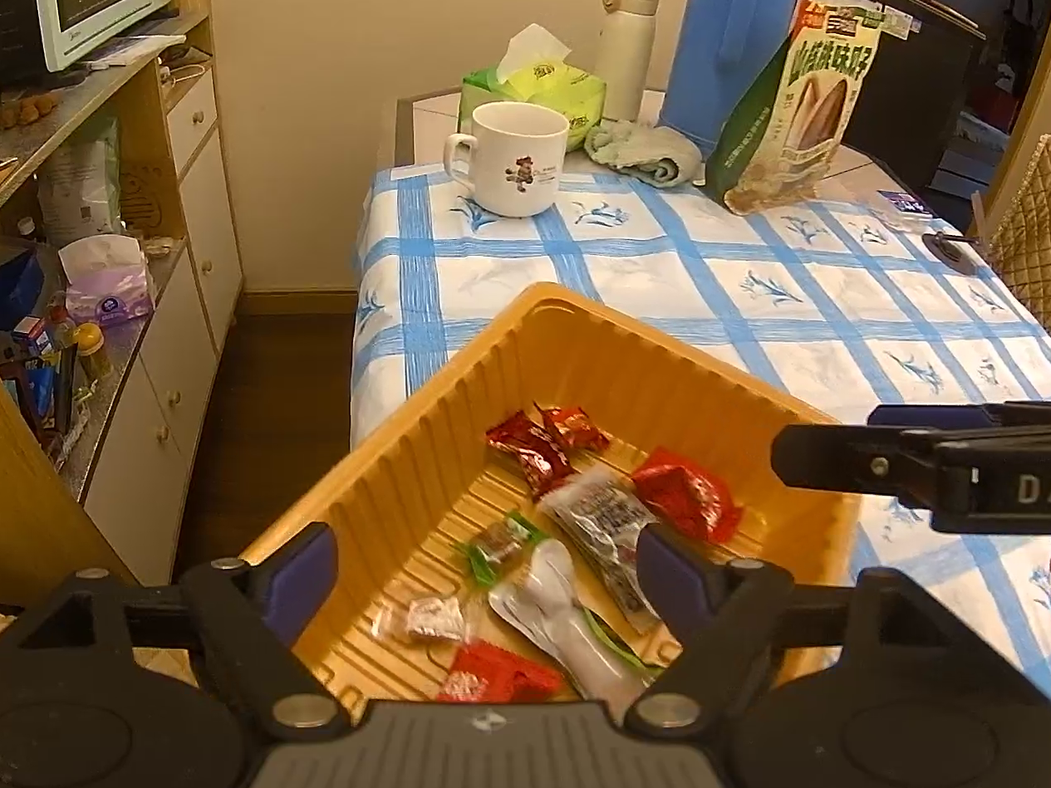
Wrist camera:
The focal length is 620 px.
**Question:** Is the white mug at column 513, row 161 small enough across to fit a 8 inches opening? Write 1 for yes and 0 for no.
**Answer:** 1

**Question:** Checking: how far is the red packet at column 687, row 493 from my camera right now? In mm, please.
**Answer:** about 304 millimetres

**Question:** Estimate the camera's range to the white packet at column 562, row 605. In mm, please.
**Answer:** about 258 millimetres

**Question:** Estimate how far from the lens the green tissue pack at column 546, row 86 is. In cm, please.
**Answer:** about 58.5 centimetres

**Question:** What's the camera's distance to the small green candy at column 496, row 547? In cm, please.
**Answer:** about 28.8 centimetres

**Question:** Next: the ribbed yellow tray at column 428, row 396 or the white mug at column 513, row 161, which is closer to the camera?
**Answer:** the ribbed yellow tray

